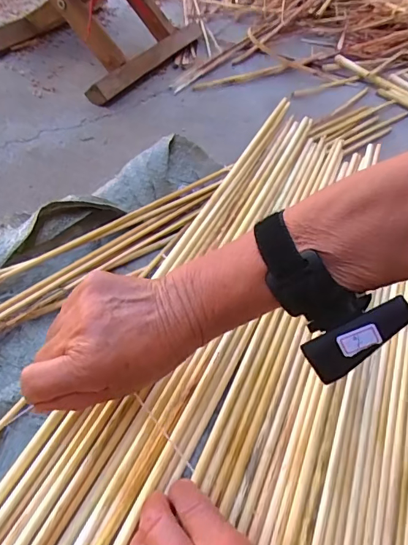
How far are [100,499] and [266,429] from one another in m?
0.126

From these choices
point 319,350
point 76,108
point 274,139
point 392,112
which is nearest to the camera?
point 319,350

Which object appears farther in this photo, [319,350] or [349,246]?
[319,350]

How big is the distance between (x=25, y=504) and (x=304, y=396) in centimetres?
20.8

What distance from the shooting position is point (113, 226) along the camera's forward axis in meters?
0.417

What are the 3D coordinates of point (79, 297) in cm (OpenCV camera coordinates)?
(-7.8, 1.6, 28.1)

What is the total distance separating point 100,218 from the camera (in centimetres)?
43.5

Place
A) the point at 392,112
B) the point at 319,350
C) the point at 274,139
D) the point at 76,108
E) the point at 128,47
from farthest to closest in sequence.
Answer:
the point at 128,47 > the point at 392,112 > the point at 76,108 > the point at 274,139 > the point at 319,350

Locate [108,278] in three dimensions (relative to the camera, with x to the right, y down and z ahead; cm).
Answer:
(-6.2, 0.4, 29.0)

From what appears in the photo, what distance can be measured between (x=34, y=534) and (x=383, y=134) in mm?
622

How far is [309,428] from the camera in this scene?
0.345m

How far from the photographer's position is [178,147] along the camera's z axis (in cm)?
49.6

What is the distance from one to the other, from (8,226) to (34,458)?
210 millimetres

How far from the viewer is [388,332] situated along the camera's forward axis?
0.917 feet

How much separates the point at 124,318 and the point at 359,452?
8.12 inches

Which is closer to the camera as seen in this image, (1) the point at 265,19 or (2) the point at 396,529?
(2) the point at 396,529

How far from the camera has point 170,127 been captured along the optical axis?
0.592 meters

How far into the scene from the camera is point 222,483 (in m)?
0.313

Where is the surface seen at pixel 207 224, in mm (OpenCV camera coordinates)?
(4, -48, 439)

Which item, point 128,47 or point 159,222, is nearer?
point 159,222

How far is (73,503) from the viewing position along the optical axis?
0.965 feet

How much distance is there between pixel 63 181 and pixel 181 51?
0.363 m

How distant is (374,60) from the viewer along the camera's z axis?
79.1cm
